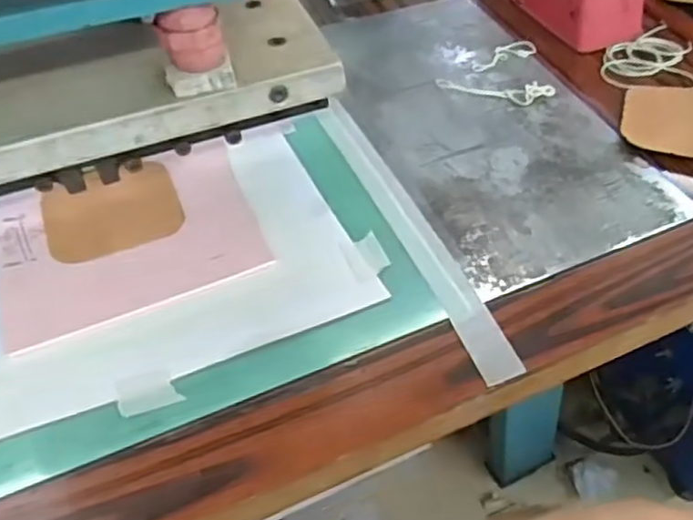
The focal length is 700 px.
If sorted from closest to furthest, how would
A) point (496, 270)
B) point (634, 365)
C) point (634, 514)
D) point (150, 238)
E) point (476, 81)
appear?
point (634, 514) < point (496, 270) < point (150, 238) < point (476, 81) < point (634, 365)

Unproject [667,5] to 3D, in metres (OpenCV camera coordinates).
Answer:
(0.296, -0.235, 0.616)

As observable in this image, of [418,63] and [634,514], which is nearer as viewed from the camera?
[634,514]

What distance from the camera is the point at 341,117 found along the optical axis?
55.3cm

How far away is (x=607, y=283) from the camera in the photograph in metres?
0.41

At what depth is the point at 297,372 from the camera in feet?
1.31

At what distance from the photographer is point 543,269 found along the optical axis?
426 millimetres

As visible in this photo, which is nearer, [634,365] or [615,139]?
[615,139]

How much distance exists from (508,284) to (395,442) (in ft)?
0.40

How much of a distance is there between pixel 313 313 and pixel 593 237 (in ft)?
0.61

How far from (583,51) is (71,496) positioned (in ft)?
1.64

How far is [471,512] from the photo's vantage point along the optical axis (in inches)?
42.94

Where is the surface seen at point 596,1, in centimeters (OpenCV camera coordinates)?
(20.7, -21.5, 56.6)

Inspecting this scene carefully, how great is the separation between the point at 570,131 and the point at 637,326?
0.18m

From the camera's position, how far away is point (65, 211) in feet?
1.67

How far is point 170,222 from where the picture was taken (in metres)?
0.49

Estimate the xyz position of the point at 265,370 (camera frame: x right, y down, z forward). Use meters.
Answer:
(-0.043, 0.062, 0.402)

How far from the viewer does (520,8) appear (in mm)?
654

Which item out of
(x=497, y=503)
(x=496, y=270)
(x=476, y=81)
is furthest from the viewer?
(x=497, y=503)

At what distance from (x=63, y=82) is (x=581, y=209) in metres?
0.32

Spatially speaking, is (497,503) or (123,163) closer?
(123,163)

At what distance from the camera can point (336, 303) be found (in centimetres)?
42.8

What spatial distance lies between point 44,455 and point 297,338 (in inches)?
5.39
